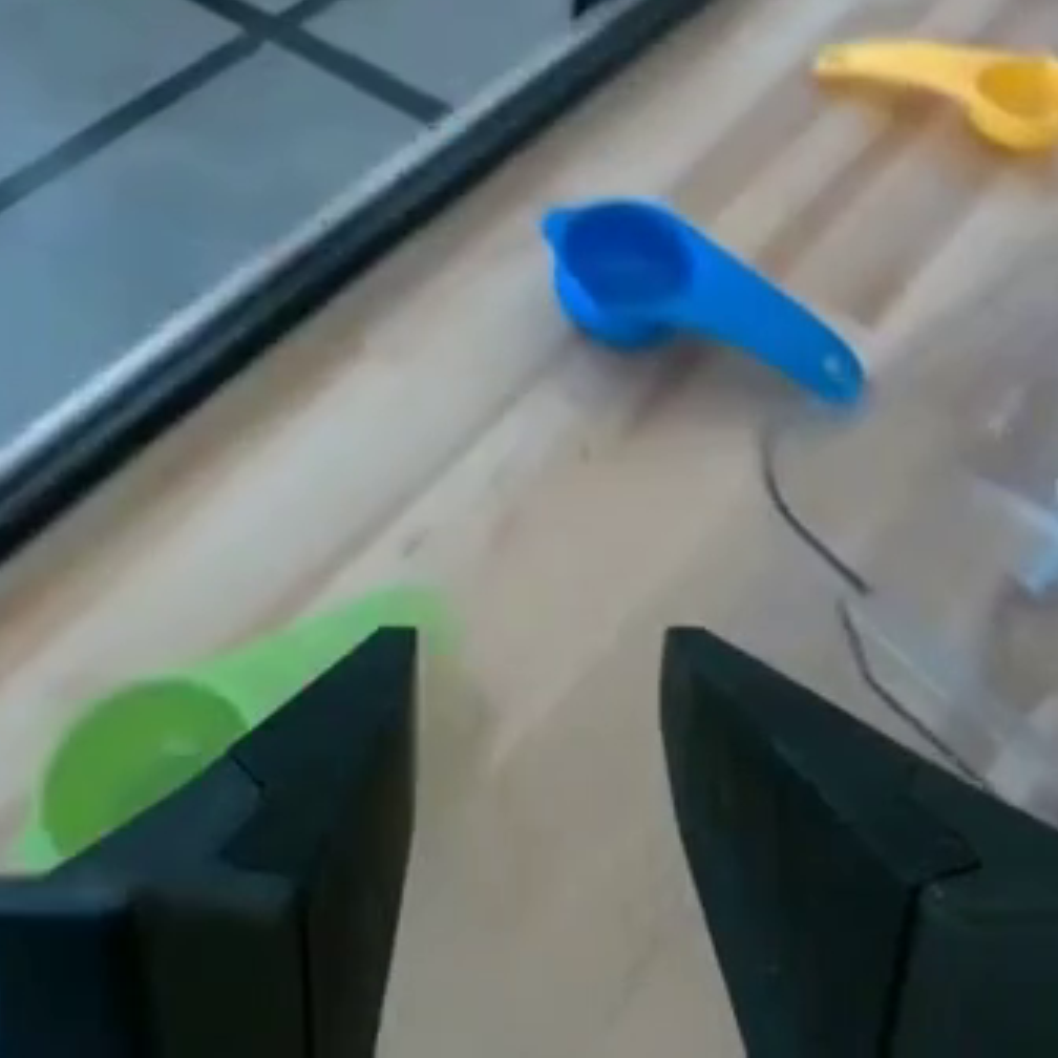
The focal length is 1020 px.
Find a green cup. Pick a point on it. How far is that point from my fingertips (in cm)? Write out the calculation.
Where the fingertips would meet: pixel (555, 678), depth ≈ 11.0 cm
Green cup: pixel (143, 741), depth ≈ 30.4 cm
Forward = object depth - fingertip depth = 30.4 - 11.0 = 19.4 cm
Right of the fingertips ≈ -10.5 cm
Down from the fingertips ≈ 5.3 cm
Distance = √(forward² + right² + down²) = √(19.4² + (-10.5)² + 5.3²) = 22.7 cm
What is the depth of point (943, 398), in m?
0.402
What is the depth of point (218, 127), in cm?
190.4
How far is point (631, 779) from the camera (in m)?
0.318
